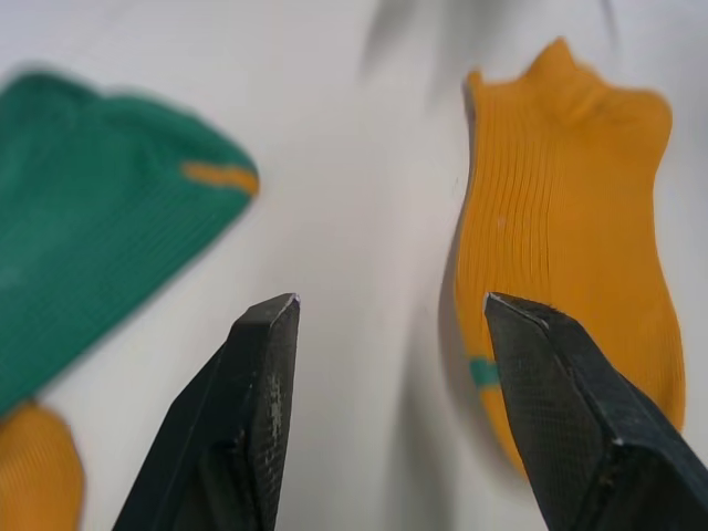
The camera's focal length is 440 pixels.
The distance between the lens and pixel (352,91) is 21.6 cm.
The depth of pixel (33,259) is 14.8 cm.
Pixel (429,377) lies at roughly 14.1 cm from the camera.
From the lens, pixel (201,195) is about 17.4 cm away.
Relative to the camera, pixel (642,241) sits at a depth of 16.5 cm.
The range offset of pixel (48,339) beyond pixel (544,365) is 7.0 cm.
